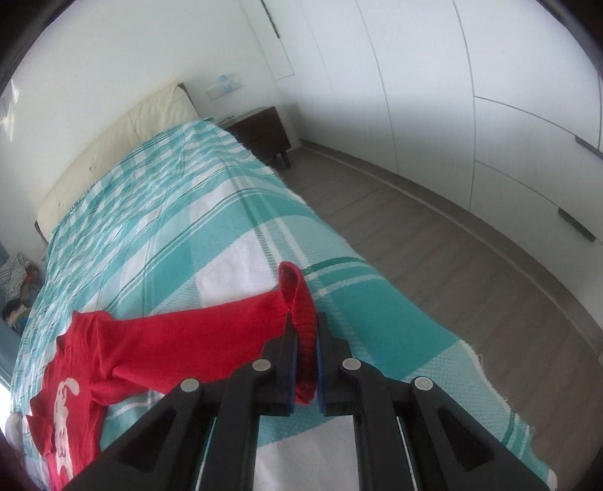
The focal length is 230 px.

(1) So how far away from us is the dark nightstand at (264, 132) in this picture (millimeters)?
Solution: 1320 mm
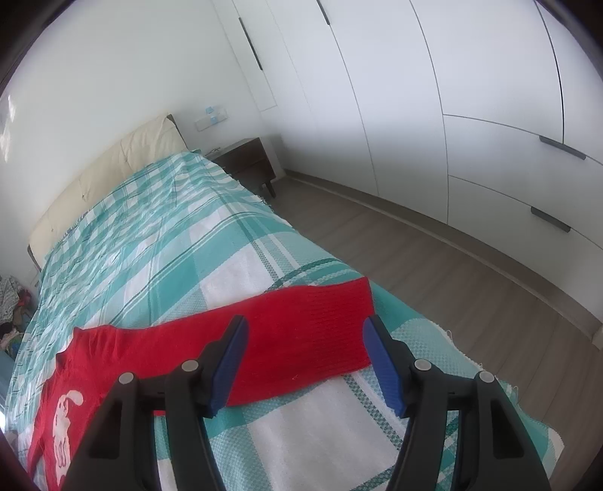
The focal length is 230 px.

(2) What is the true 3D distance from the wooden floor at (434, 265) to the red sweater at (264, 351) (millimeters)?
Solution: 801 mm
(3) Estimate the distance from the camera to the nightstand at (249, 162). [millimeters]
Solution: 1439 mm
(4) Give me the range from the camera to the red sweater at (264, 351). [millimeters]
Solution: 169 mm
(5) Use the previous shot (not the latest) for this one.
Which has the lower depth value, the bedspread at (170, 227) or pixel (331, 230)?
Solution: pixel (331, 230)
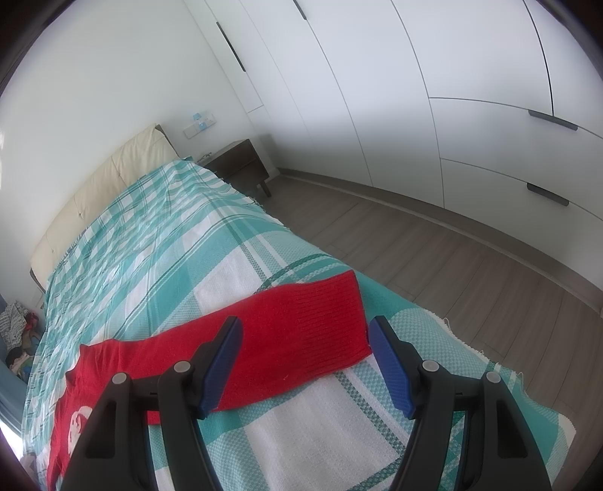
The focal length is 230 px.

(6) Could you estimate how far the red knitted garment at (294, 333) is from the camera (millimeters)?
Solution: 166 mm
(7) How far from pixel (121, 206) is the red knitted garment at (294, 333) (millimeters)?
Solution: 1513 mm
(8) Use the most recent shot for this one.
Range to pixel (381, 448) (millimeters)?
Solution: 94 mm
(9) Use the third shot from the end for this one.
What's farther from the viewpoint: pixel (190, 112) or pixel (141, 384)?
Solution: pixel (190, 112)
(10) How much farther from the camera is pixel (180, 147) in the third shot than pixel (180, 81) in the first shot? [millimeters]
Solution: 323 mm
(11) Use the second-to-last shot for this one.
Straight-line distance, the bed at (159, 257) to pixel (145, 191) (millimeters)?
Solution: 1058 mm
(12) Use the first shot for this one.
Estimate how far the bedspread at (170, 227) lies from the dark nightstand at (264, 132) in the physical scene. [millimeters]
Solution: 1256 mm
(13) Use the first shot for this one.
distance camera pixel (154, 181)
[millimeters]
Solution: 807 mm
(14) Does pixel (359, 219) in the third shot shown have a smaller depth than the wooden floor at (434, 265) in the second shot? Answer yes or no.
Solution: no
